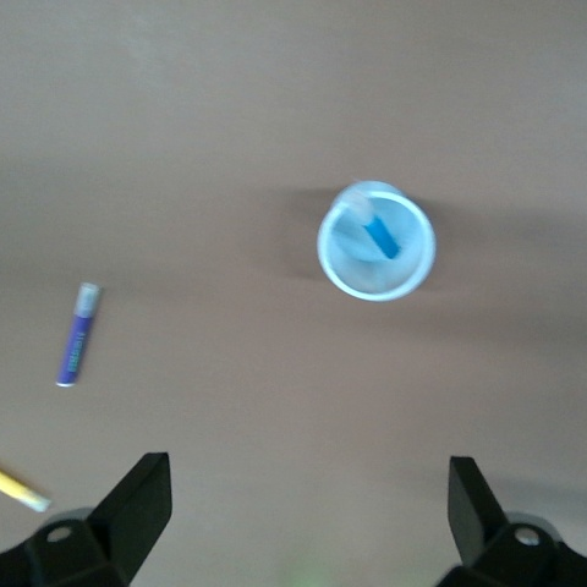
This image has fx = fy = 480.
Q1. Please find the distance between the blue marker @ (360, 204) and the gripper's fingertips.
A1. 9.6 inches

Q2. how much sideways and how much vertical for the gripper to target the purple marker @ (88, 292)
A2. left by 10.2 inches; up by 0.9 inches

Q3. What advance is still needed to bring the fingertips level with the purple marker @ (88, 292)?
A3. 13.5 inches

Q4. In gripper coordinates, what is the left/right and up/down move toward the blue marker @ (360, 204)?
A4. right by 1.0 inches; up by 4.2 inches

